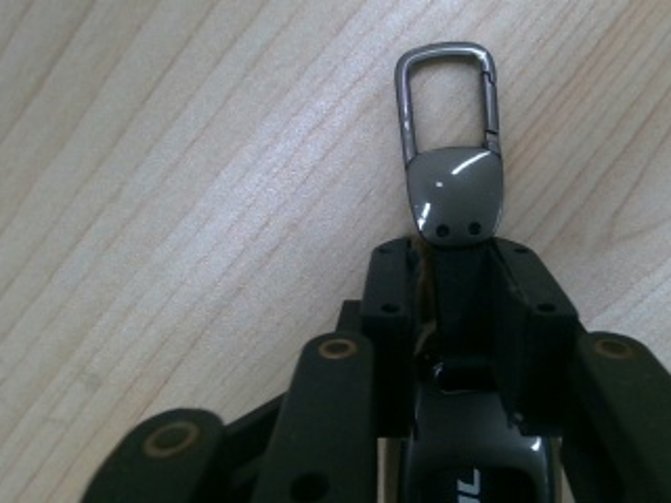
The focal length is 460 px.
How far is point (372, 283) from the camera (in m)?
0.079
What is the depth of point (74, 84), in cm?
10.1
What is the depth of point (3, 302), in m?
0.112
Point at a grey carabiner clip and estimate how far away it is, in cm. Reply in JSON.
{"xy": [453, 172], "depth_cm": 8.4}
